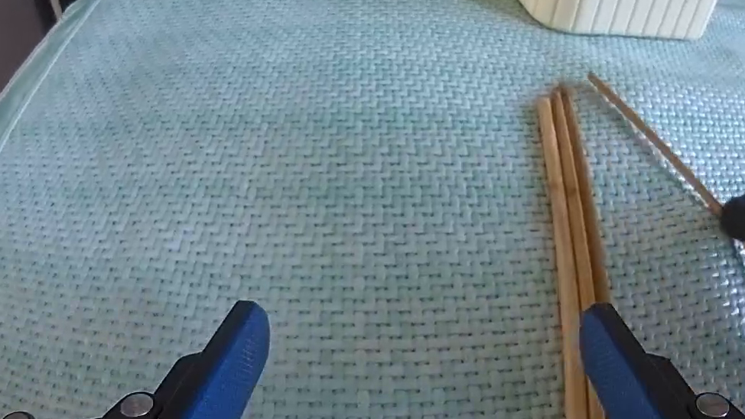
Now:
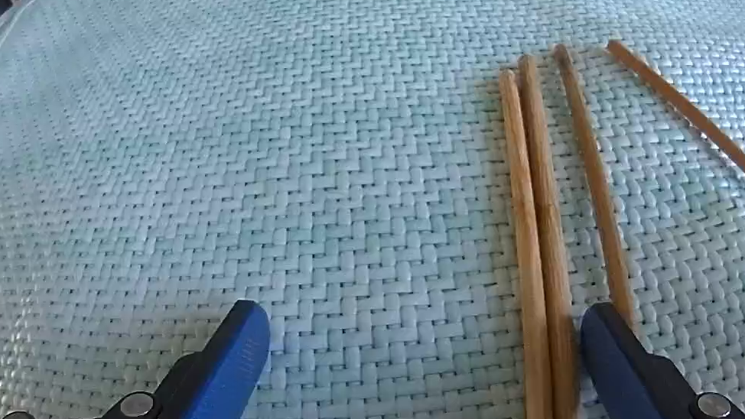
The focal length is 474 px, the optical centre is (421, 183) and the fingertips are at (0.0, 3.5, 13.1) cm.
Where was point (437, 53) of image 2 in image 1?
[469, 79]
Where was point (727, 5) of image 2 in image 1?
[697, 58]
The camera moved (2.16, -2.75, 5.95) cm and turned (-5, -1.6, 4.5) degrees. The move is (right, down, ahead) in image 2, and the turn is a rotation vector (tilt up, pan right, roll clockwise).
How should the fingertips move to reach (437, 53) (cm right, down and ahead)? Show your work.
Match in image 1: (469, 79)
Lens distortion: small
With the camera's turn undone = (469, 79) rotated by (5, 1.6, -4.5) degrees = (474, 30)
Parallax in x = 474 − 437 = 37 px
Pixels from centre = 474 − 421 = 53 px
Depth = (focal length × move right − pixels from centre × move ahead) / parallax = (474 × 2.16 − 53 × 5.95) / 37 = (1023.84 − 315.35) / 37 = 708.49 / 37 = 19.1 cm
Right of the camera ≈ 0.6 cm
Down from the camera ≈ -5.4 cm
Offset = (right, down, depth) − fingertips = (0.6, -5.4, 19.1) − (0.0, 3.5, 13.1) = (0.6, -8.9, 6.0) cm
Between the fingers? no
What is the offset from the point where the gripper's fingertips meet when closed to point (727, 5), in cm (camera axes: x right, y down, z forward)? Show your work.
Match in image 1: (697, 58)
Lens distortion: too large to triangulate
Depth by eye ≈ 22.8 cm
Right of the camera ≈ 18.5 cm
Down from the camera ≈ -10.7 cm
Offset = (right, down, depth) − fingertips = (18.5, -10.7, 22.8) − (0.0, 3.5, 13.1) = (18.5, -14.2, 9.7) cm
Between the fingers? no
